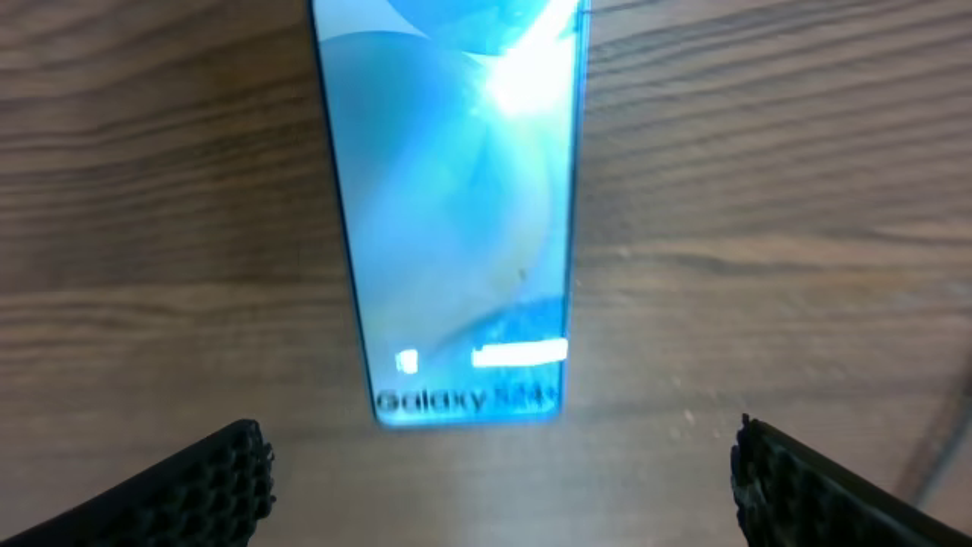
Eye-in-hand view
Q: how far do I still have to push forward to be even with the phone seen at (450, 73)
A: Projected onto the approach axis, the distance from the fingertips to the phone seen at (450, 73) comes to 0.076 metres.
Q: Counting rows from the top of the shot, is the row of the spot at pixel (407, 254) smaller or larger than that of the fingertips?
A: The row number is smaller for the spot at pixel (407, 254).
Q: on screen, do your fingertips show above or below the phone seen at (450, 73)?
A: The fingertips appear below the phone seen at (450, 73) in the image.
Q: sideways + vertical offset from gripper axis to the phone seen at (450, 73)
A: To line the gripper up with the phone seen at (450, 73) in its own frame, it should move 0.009 metres left and 0.062 metres up.
